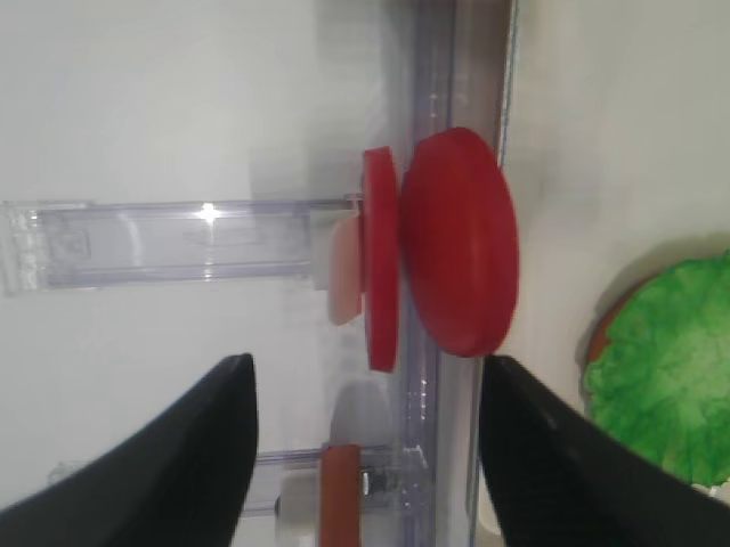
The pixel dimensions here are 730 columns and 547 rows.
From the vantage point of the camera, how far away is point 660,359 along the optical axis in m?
0.254

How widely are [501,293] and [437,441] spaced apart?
5.52 inches

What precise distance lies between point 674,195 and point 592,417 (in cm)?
10.7

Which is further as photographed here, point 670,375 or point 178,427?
point 670,375

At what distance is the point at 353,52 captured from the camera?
0.223 meters

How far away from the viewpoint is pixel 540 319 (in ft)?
0.870

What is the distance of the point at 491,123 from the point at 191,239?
13.7 centimetres

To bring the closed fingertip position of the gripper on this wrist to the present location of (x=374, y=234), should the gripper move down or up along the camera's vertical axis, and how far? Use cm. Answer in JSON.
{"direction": "up", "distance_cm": 3.2}

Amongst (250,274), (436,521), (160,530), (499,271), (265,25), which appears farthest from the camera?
(436,521)

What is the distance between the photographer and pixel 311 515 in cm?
24.3

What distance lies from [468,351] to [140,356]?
152 mm

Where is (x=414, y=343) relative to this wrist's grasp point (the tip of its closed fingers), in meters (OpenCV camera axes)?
(0.022, 0.017, 0.143)

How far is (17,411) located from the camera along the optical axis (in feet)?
0.845

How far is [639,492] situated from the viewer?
6.9cm

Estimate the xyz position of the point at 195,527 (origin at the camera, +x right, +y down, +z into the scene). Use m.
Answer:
(-0.025, 0.041, 0.083)

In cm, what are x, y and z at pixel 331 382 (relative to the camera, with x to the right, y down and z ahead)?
(-1.7, 6.4, 26.7)

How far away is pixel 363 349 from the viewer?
26.3cm

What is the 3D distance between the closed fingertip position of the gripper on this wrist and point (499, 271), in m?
0.063

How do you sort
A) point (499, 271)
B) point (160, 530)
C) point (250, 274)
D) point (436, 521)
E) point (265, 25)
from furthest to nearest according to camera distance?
point (436, 521), point (250, 274), point (265, 25), point (499, 271), point (160, 530)

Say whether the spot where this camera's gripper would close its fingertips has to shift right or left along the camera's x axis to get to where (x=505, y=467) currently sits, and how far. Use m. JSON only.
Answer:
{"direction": "right", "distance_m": 0.024}

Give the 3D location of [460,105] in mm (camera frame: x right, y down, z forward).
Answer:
(39, -59, 232)

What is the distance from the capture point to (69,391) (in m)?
0.257

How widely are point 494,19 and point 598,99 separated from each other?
0.182 ft

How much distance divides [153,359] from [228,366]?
165 mm

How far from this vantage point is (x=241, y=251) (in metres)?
0.244

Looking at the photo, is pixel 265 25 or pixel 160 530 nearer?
pixel 160 530

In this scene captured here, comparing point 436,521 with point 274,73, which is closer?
point 274,73
